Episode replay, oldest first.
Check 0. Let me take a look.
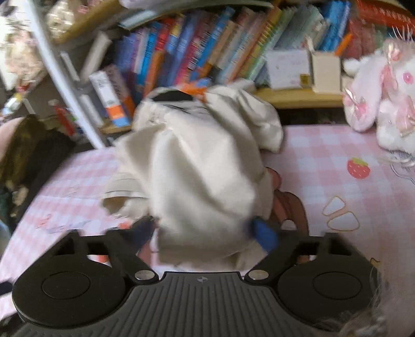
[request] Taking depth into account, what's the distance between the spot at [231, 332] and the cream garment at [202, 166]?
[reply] They're about 14.2 cm apart.
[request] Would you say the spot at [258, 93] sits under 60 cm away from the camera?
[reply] Yes.
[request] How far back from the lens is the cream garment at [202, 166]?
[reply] 17.0 cm.
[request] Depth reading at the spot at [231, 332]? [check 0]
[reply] It's 3.4 cm away.
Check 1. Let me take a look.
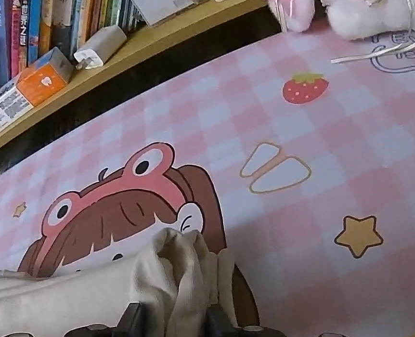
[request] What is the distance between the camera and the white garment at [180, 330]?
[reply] Looks like 11.4 cm.
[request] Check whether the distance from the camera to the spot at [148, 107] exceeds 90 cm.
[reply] No.
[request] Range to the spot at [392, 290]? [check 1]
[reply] I'd estimate 14.8 cm.
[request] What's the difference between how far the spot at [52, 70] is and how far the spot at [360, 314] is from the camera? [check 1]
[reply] That's about 25.1 cm.
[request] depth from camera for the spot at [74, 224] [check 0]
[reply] I'd say 29.0 cm.
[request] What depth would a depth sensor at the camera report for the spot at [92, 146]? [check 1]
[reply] 36.1 cm, roughly.
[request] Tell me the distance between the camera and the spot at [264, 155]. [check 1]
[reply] The camera is 24.5 cm from the spot at [264, 155].
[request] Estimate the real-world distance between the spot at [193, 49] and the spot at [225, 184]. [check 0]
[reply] 32.0 cm
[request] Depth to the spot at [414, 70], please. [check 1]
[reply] Estimated at 23.9 cm.
